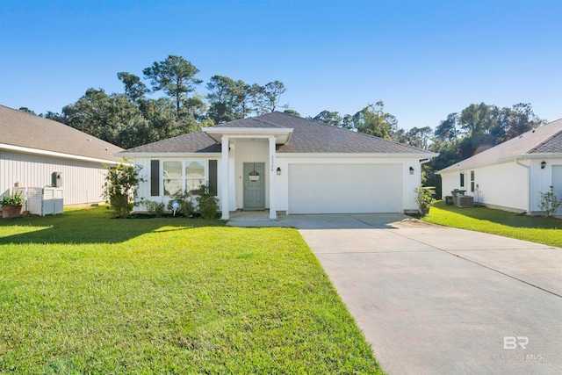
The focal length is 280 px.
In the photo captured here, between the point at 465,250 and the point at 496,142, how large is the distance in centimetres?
3933

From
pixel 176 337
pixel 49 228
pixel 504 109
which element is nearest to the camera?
pixel 176 337

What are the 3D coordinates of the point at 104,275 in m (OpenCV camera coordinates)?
(-2.62, 1.30, 4.10)

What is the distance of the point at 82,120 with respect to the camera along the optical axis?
2947 cm

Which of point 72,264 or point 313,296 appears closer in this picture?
point 313,296

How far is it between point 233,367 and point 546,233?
382 inches

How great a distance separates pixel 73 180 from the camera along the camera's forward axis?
14.4 metres

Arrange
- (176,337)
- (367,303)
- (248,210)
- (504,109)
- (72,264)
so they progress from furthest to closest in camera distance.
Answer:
(504,109) > (248,210) > (72,264) > (367,303) > (176,337)

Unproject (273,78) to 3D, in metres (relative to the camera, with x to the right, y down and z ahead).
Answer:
(-1.12, -16.38, 41.62)

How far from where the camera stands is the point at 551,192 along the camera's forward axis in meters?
11.4

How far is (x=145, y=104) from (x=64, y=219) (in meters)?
25.9

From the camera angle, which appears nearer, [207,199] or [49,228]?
[49,228]

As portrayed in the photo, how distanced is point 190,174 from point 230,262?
774 cm

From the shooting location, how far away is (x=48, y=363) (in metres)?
2.18

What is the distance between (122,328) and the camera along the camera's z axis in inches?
106

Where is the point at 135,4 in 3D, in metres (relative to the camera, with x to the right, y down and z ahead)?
(-4.78, -6.01, 9.10)

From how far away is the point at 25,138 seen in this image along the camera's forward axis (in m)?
11.9

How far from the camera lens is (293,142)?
501 inches

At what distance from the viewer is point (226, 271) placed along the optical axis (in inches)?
168

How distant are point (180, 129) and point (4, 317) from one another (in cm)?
2680

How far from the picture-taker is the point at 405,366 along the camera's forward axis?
220cm

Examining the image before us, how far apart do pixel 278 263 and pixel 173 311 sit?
2051 mm

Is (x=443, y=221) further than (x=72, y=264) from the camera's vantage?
Yes
